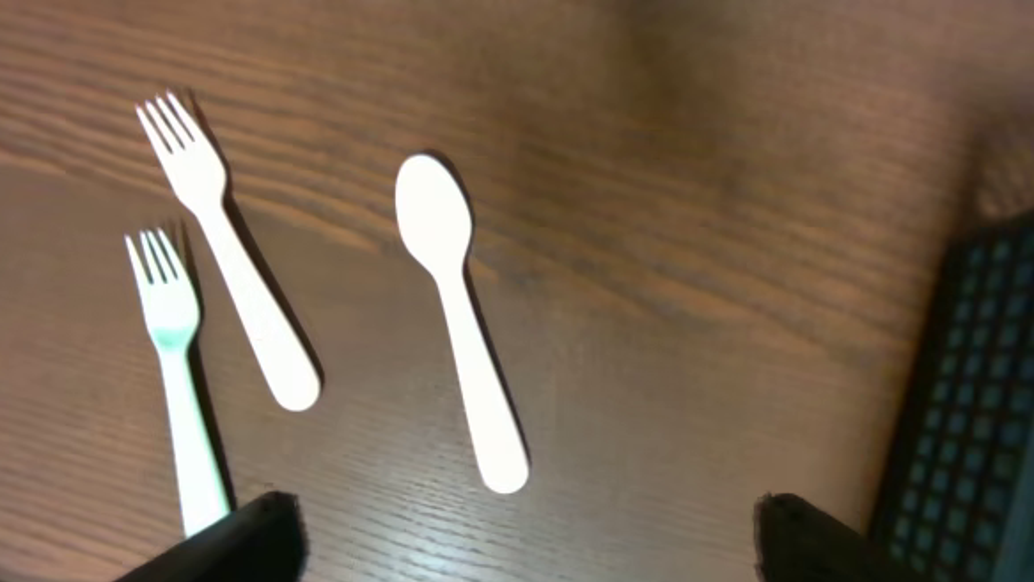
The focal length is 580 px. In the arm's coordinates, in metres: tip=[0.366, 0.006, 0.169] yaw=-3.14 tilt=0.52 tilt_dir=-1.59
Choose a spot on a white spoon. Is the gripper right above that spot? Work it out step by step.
White spoon: at (435, 215)
Where the gripper would land: (517, 416)
Gap right in the image ≈ -0.039 m
Gap up in the image ≈ 0.093 m
Image right, in the arm's axes = (cos(yaw), sin(yaw)) = (cos(-3.14), sin(-3.14)) = (-1.000, -0.002)
Image up, in the arm's axes = (-sin(yaw), cos(yaw)) = (0.002, -1.000)
Move = gap right * image right + gap up * image up = -0.039 * (-1.000, -0.002) + 0.093 * (0.002, -1.000) = (0.039, -0.093) m
Goal = tip + move = (0.366, 0.006) + (0.039, -0.093) = (0.405, -0.087) m
Distance to move = sqrt(0.039^2 + (-0.093)^2) = 0.101 m
Lined up (within 0.02 m)? 0.101 >= 0.02, so no
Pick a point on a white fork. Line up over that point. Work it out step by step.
White fork: at (194, 171)
Where the gripper would land: (517, 416)
Gap right in the image ≈ -0.157 m
Gap up in the image ≈ 0.115 m
Image right, in the arm's axes = (cos(yaw), sin(yaw)) = (cos(-3.14), sin(-3.14)) = (-1.000, -0.002)
Image up, in the arm's axes = (-sin(yaw), cos(yaw)) = (0.002, -1.000)
Move = gap right * image right + gap up * image up = -0.157 * (-1.000, -0.002) + 0.115 * (0.002, -1.000) = (0.157, -0.115) m
Goal = tip + move = (0.366, 0.006) + (0.157, -0.115) = (0.523, -0.109) m
Distance to move = sqrt(0.157^2 + (-0.115)^2) = 0.195 m
Lined up to begin with (within 0.02 m)? 0.195 >= 0.02, so no
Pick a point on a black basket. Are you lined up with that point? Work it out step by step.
Black basket: at (978, 522)
Where the gripper would land: (517, 416)
Gap right in the image ≈ 0.164 m
Gap up in the image ≈ -0.029 m
Image right, in the arm's axes = (cos(yaw), sin(yaw)) = (cos(-3.14), sin(-3.14)) = (-1.000, -0.002)
Image up, in the arm's axes = (-sin(yaw), cos(yaw)) = (0.002, -1.000)
Move = gap right * image right + gap up * image up = 0.164 * (-1.000, -0.002) + (-0.029) * (0.002, -1.000) = (-0.164, 0.029) m
Goal = tip + move = (0.366, 0.006) + (-0.164, 0.029) = (0.202, 0.035) m
Distance to move = sqrt((-0.164)^2 + 0.029^2) = 0.167 m
Lined up (within 0.02 m)? 0.167 >= 0.02, so no
